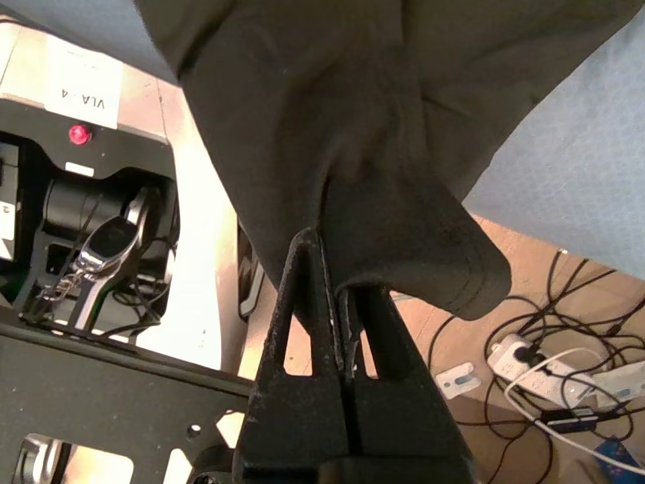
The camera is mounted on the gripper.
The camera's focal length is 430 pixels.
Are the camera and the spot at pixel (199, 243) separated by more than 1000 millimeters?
no
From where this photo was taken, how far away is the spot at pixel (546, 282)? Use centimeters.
approximately 84.9 centimeters
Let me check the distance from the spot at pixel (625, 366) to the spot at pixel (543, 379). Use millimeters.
approximately 153 millimeters
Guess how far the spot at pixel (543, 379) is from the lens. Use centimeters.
approximately 90.3 centimeters
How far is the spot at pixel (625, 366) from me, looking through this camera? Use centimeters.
approximately 88.7 centimeters
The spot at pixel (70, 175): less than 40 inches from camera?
yes
